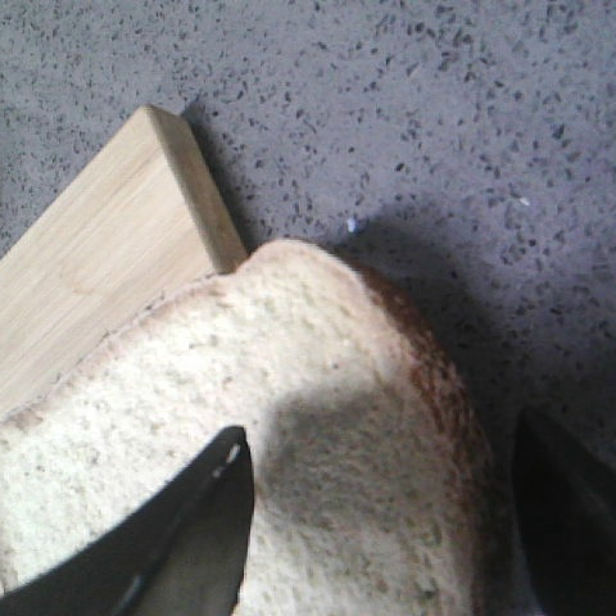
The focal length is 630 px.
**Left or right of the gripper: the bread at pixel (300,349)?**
Should be left.

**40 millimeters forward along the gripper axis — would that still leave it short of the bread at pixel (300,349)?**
no

